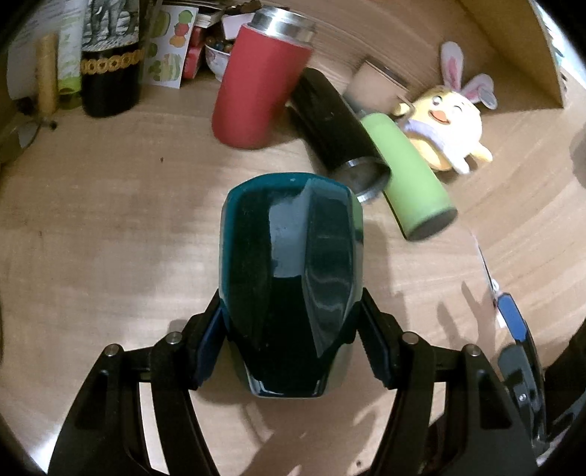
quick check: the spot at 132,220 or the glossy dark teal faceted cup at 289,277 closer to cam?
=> glossy dark teal faceted cup at 289,277
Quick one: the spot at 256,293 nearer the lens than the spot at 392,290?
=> yes
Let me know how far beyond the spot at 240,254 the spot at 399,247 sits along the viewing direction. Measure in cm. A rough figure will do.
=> 13
